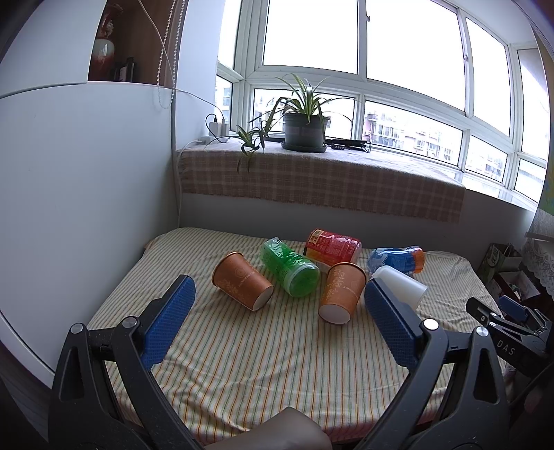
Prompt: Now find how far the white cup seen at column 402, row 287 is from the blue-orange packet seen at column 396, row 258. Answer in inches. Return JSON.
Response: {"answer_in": 3.9}

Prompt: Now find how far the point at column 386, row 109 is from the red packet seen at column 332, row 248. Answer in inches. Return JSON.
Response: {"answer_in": 45.8}

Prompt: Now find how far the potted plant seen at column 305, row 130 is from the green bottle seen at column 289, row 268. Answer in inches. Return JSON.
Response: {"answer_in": 16.9}

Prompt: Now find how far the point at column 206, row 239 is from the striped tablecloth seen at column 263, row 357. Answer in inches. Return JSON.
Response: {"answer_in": 12.9}

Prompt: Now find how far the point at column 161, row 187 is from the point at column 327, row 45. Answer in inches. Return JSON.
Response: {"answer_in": 47.4}

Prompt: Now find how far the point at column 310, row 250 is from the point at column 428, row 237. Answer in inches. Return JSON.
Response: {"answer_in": 18.2}

